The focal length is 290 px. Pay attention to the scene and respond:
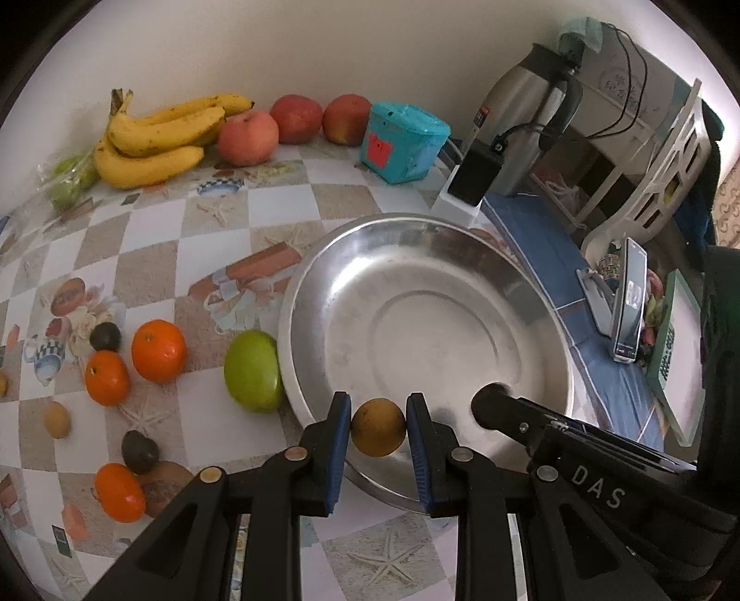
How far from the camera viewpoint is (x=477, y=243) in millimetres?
250

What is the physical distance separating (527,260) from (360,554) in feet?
1.144

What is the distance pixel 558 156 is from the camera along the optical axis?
52.7cm

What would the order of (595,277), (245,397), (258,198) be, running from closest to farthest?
(245,397), (258,198), (595,277)

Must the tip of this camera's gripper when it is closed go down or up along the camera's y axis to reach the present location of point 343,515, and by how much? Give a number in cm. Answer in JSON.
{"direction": "down", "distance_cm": 8.0}

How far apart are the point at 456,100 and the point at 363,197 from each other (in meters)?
0.344

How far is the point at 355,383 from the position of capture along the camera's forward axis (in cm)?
18.7

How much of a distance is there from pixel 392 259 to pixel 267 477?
207 mm

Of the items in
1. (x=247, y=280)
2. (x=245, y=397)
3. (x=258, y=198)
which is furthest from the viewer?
(x=258, y=198)

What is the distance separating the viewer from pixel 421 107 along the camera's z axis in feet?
1.287

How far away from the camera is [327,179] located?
11.23 inches

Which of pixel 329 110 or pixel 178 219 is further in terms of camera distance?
pixel 329 110

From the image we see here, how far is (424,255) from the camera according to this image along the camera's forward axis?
25.3 cm

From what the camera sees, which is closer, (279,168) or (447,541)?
(447,541)

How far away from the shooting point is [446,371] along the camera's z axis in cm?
21.0

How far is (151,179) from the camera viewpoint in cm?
21.4

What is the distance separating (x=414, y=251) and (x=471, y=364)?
0.364 feet

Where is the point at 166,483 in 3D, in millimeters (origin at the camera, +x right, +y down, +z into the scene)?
(-129, 98, 120)

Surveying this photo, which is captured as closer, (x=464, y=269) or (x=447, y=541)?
(x=447, y=541)

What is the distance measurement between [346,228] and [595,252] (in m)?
0.488

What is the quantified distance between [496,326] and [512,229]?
0.596 ft

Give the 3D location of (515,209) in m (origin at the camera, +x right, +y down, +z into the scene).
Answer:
(0.221, -0.182, 0.380)

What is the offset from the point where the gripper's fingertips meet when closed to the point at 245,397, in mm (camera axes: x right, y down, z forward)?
(-68, 3, 6)

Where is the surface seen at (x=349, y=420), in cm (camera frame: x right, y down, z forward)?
(-1.1, 4.1, 11.8)

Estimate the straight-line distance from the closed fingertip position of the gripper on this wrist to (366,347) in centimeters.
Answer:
7.4

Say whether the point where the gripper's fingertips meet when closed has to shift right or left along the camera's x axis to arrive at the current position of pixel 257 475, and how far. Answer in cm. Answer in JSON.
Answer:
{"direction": "left", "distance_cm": 3.6}

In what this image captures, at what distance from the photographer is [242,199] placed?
0.239 metres
